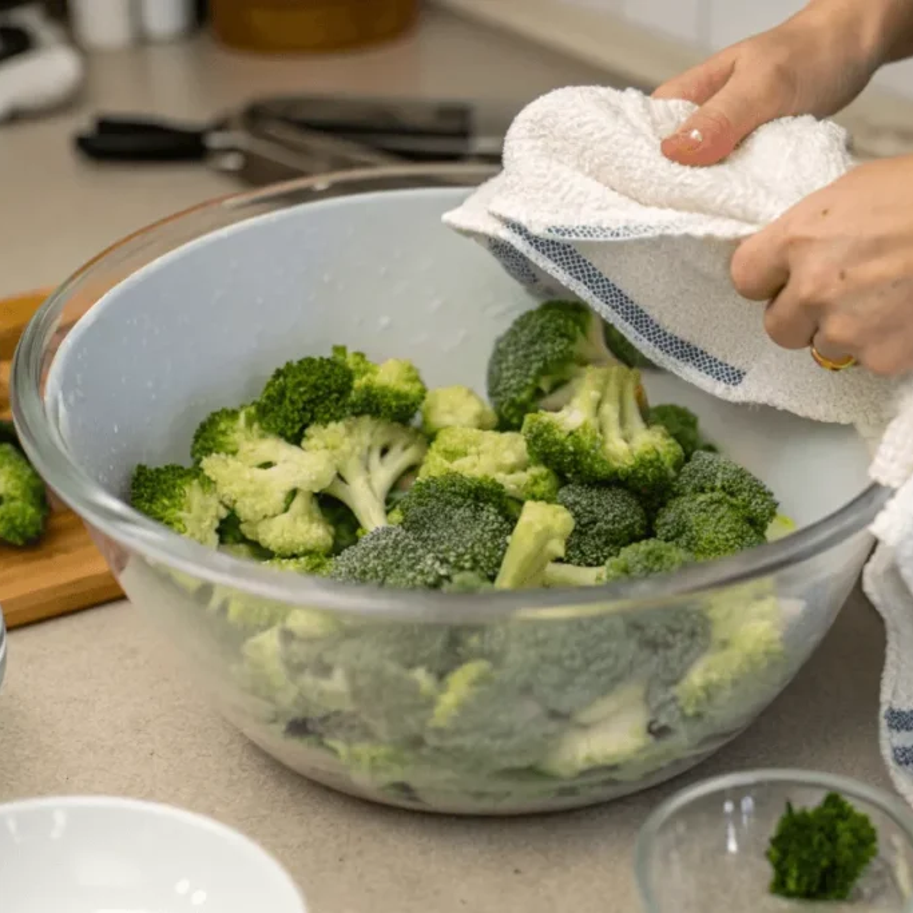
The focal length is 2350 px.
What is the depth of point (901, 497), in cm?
81.7
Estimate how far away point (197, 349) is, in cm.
104.3
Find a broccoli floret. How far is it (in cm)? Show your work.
Pixel: (606, 436)
Opposite edges: (532, 412), (678, 468)
Size in the image = sqrt((678 - 532)^2 + (468 - 412)^2) = 156 px
True size ≈ 6.4 cm
Distance = focal length * true size / size in the image = 2350 * 6.4 / 156 = 96.4 cm
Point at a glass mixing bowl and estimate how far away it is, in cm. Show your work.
Pixel: (424, 644)
Opposite edges: (54, 296), (751, 714)
Size in the image = sqrt((751 - 54)^2 + (714 - 296)^2) = 813 px
True size ≈ 29.8 cm
Distance = focal length * true size / size in the image = 2350 * 29.8 / 813 = 86.1 cm
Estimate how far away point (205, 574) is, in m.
0.812
